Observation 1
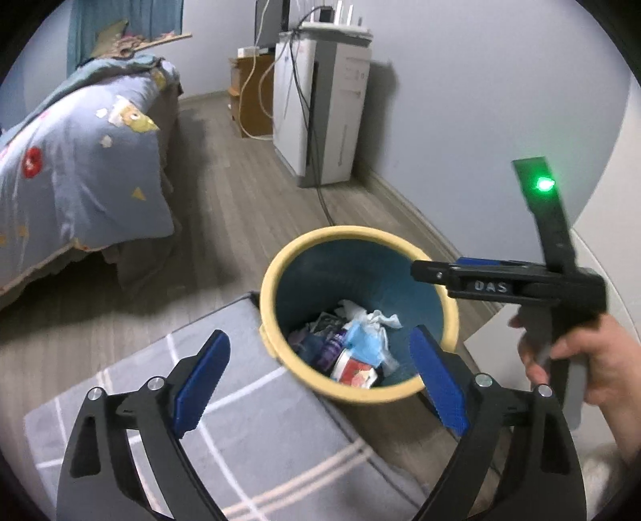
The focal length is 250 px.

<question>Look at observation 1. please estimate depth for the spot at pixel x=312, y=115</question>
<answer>710 millimetres</answer>
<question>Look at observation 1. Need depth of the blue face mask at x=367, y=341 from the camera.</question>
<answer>417 millimetres</answer>
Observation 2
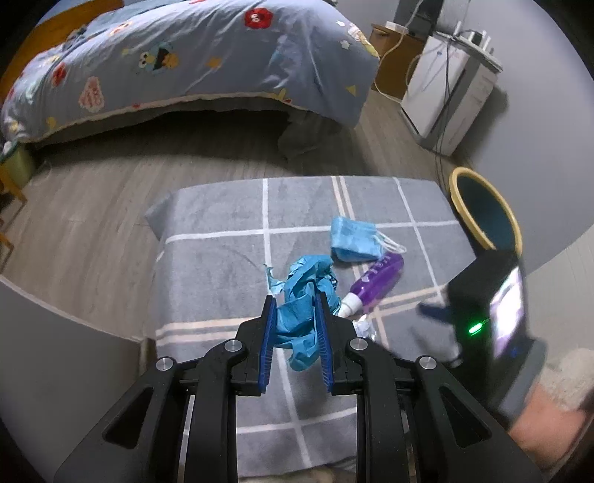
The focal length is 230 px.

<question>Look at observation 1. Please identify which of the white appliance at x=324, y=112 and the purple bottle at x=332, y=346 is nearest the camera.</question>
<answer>The purple bottle</answer>
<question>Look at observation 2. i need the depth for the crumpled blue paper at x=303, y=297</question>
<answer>129 millimetres</answer>
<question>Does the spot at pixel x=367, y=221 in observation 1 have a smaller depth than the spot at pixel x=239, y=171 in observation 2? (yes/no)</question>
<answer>No</answer>
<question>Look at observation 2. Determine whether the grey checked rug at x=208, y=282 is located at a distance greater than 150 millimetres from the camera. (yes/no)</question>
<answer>Yes</answer>
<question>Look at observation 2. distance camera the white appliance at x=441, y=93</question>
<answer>699 millimetres</answer>
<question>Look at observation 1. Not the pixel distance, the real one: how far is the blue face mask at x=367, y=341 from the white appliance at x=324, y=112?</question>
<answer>718 millimetres</answer>
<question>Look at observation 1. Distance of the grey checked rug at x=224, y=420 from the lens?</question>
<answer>214 millimetres</answer>
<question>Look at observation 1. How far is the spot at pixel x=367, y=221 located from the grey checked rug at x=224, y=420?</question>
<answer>741 millimetres</answer>
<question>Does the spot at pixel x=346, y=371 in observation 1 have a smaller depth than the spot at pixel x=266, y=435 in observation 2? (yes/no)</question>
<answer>No</answer>
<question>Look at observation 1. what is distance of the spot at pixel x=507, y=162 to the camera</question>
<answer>422 millimetres</answer>
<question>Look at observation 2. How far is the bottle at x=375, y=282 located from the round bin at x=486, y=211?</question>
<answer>502 millimetres</answer>
